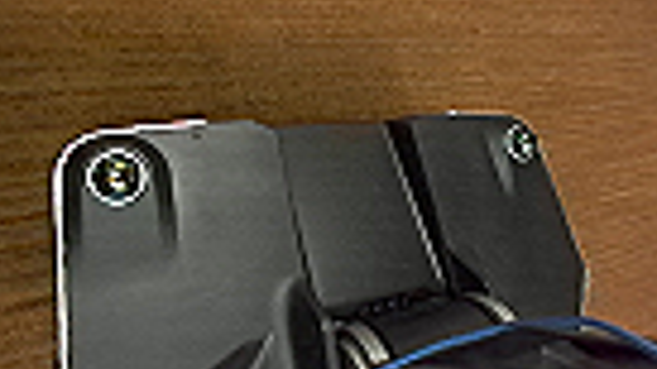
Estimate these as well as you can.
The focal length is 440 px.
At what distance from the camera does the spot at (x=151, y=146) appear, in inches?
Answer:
18.0 in.
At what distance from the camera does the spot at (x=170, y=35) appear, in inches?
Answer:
31.0 in.
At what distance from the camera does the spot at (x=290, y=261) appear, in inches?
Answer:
18.5 in.
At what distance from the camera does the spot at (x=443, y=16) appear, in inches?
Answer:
41.1 in.
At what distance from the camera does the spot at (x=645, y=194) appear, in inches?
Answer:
43.4 in.
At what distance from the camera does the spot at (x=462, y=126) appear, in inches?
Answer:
24.4 in.
